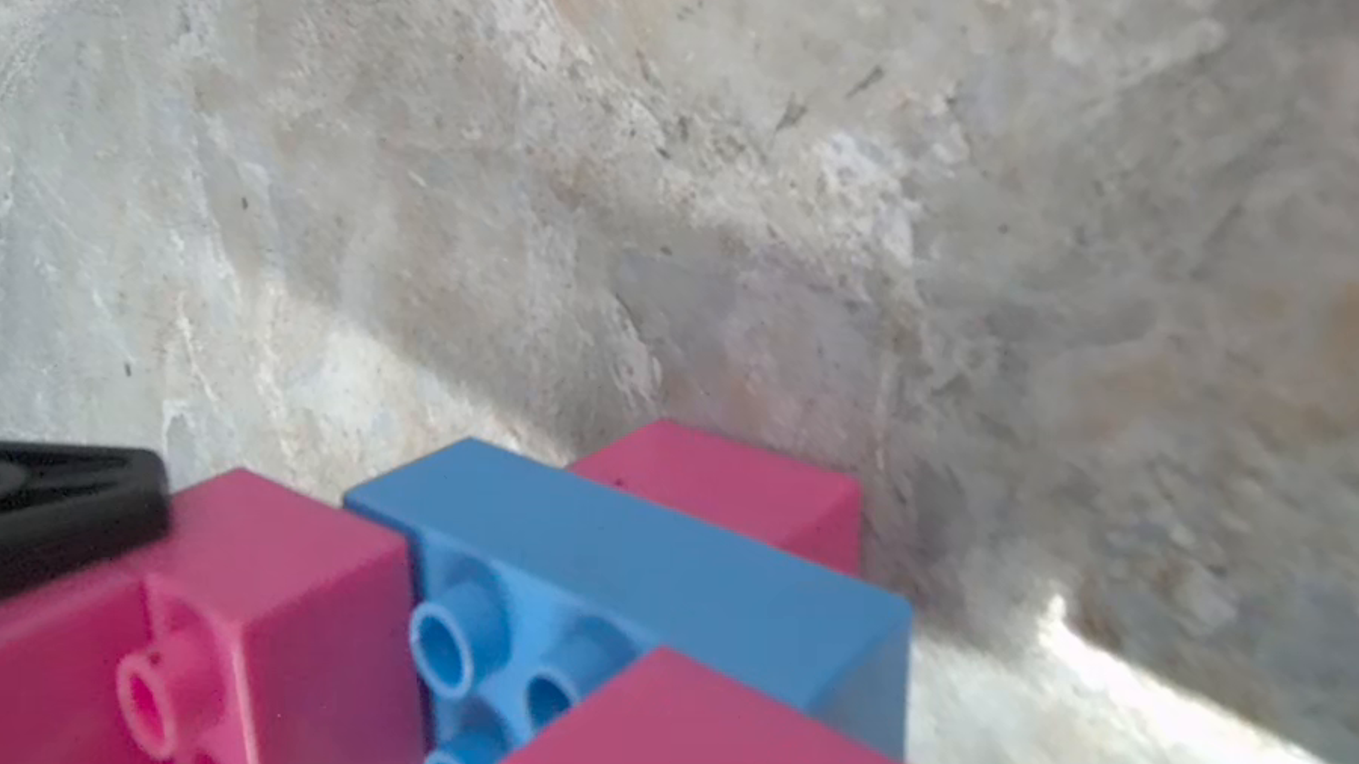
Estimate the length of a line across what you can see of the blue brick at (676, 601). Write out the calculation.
Real span ~ 4.5 cm
Endpoints: (411, 642), (844, 576)
Apparent span = sqrt((844 - 411)**2 + (642 - 576)**2) = 438 px
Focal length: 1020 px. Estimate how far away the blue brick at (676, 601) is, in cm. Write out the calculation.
Depth = focal length * real span / apparent span = 1020 * 4.5 / 438 = 10.5 cm
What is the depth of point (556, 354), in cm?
14.5
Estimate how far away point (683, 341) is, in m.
0.133
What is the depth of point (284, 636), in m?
0.095
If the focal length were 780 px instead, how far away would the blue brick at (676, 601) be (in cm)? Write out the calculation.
Depth = focal length * real span / apparent span = 780 * 4.5 / 438 = 8.0 cm
